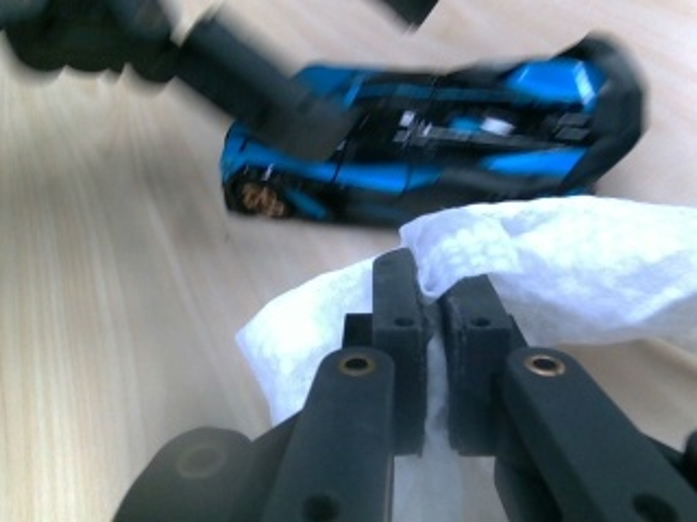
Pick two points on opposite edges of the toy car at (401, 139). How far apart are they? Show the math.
Real size ≈ 14.1 cm
Endpoints: (222, 158), (640, 115)
Size in pixels = sqrt((640 - 222)^2 + (158 - 115)^2) = 420 px
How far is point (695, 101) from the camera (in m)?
0.173
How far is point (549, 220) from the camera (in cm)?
8.6
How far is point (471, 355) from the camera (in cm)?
7.0
